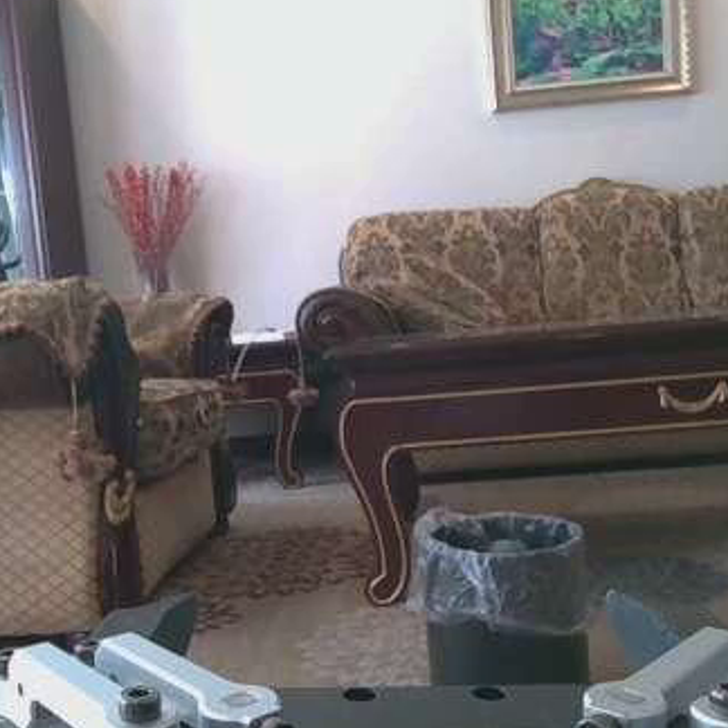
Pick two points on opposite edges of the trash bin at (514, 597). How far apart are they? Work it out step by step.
True span ~ 22.7 cm
Edge pixels: (410, 597), (592, 597)
Span in pixels = 592 - 410 = 182 px
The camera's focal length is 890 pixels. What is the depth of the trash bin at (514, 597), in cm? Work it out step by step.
Distance = focal length * true span / span in pixels = 890 * 22.7 / 182 = 111.0 cm
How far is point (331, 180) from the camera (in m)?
3.62
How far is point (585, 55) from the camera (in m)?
3.49
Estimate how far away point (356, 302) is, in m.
2.76
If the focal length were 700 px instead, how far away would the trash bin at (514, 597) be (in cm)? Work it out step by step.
Distance = focal length * true span / span in pixels = 700 * 22.7 / 182 = 87.3 cm
